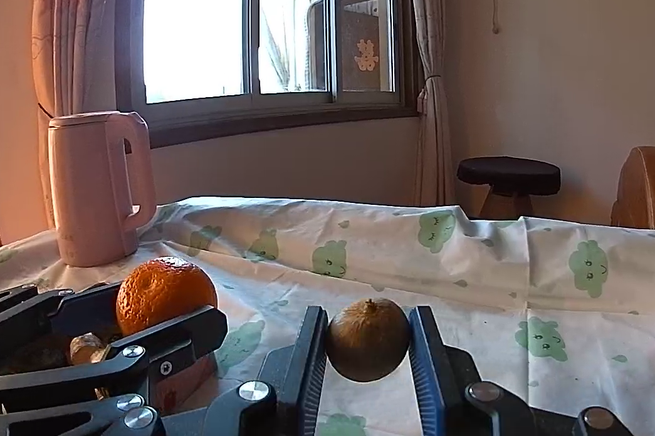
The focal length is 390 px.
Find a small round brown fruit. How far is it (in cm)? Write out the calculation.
Pixel: (368, 341)
Edges: (338, 314), (399, 365)
Apparent size = sqrt((399 - 338)^2 + (365 - 314)^2) = 80 px
Actual size ≈ 2.3 cm
Depth = focal length * actual size / apparent size = 390 * 2.3 / 80 = 11.2 cm
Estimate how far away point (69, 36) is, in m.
0.759
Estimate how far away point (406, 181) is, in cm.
237.7
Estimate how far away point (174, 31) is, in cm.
121.2
